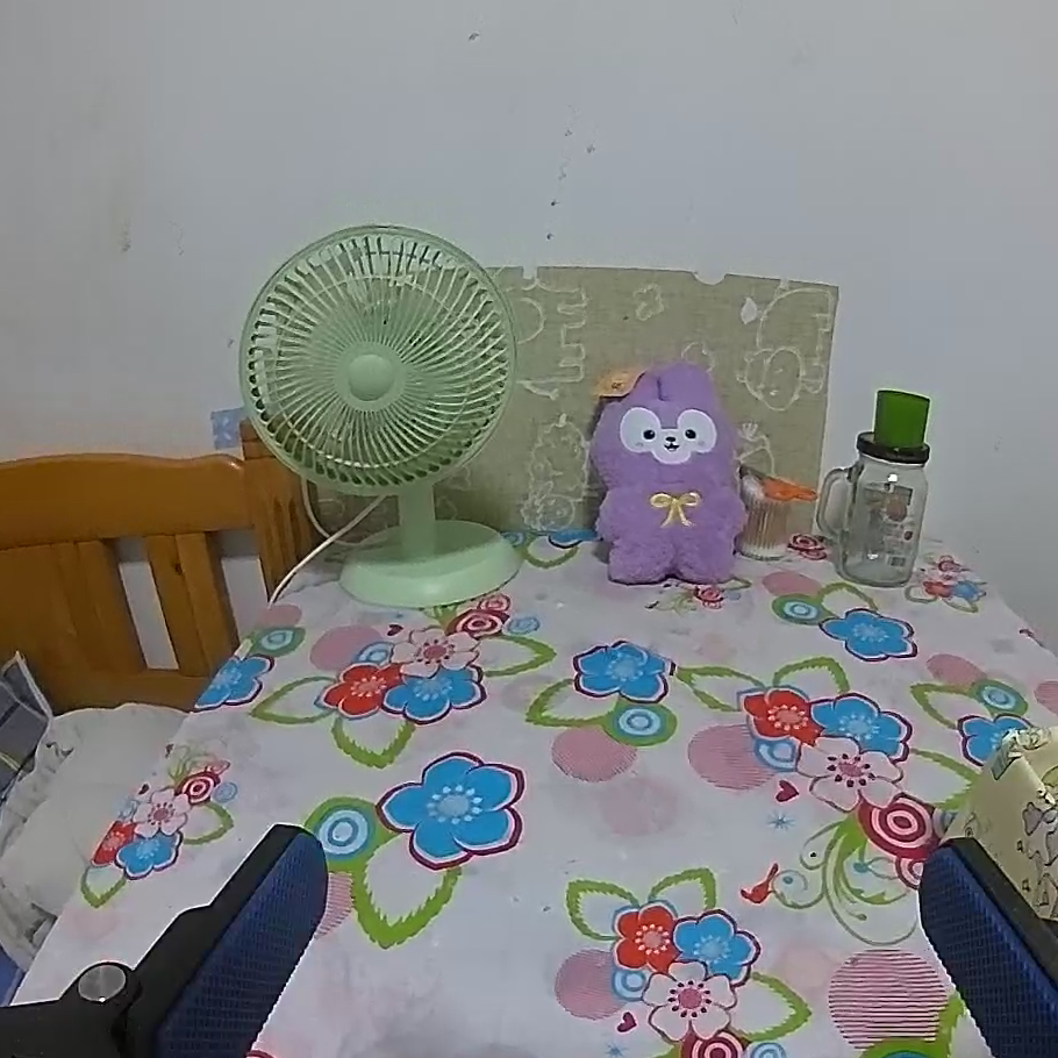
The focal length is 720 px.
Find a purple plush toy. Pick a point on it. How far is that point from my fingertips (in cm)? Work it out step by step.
Where the fingertips would meet: pixel (618, 814), depth: about 13.1 cm
Purple plush toy: pixel (672, 510), depth: about 64.0 cm
Ahead = object depth - fingertip depth = 64.0 - 13.1 = 50.9 cm
Right of the fingertips: about 4.8 cm
Down from the fingertips: about -14.0 cm
Total distance = sqrt(ahead^2 + right^2 + down^2) = sqrt(50.9^2 + 4.8^2 + (-14.0)^2) = 53.0 cm
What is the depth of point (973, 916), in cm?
8.7
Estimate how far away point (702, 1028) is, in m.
0.274
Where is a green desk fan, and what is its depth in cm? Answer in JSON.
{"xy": [376, 358], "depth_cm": 46.5}
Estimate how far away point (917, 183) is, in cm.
61.3
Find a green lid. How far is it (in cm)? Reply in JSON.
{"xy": [899, 410], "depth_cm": 60.5}
